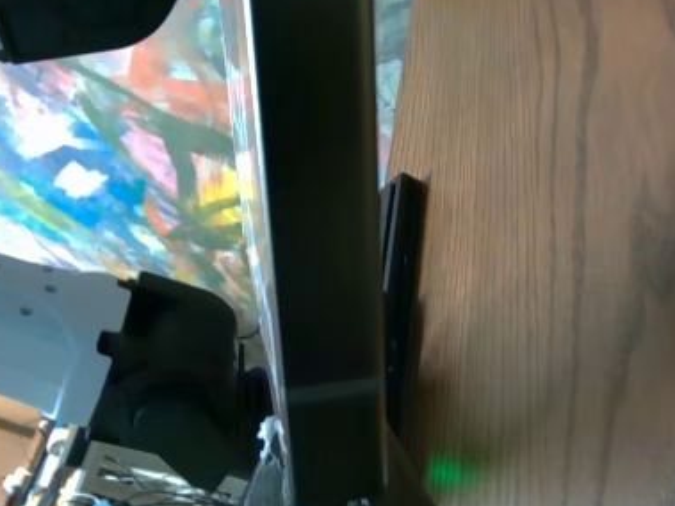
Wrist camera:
The 3D distance between point (533, 307) and point (193, 207) comes to 1026 mm.
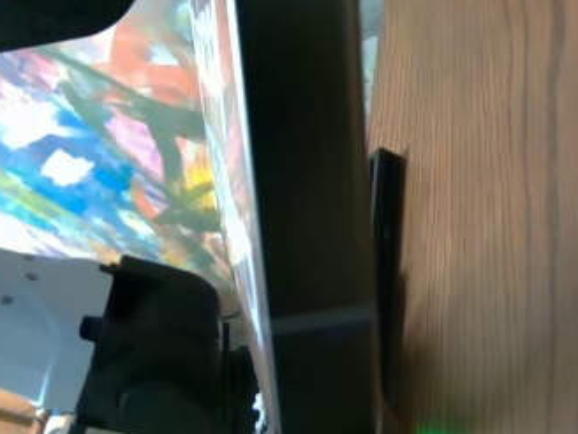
The 3D distance between point (62, 299) and point (62, 85) comes to 852 mm.
